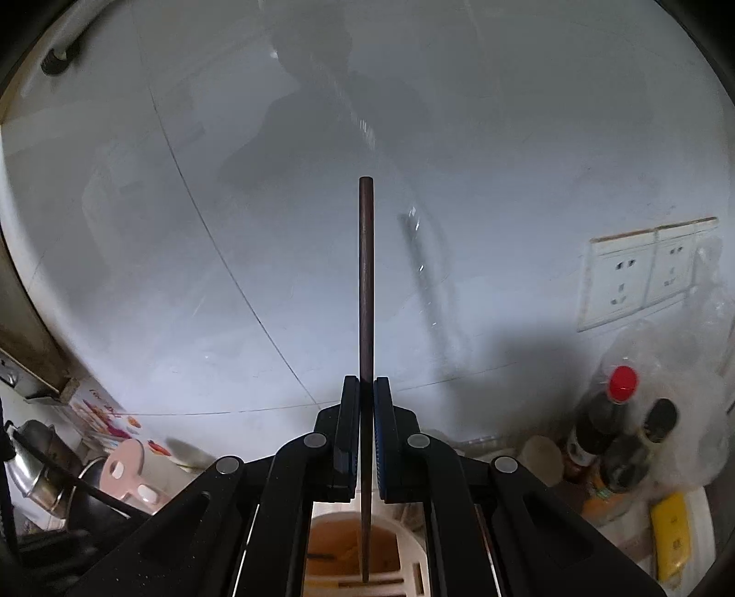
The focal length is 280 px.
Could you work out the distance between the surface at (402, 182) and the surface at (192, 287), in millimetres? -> 170
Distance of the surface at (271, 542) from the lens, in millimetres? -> 42
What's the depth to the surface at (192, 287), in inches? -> 7.5
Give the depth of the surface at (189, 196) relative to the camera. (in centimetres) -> 15.0
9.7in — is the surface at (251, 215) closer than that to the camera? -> Yes
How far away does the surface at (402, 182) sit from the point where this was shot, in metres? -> 0.147
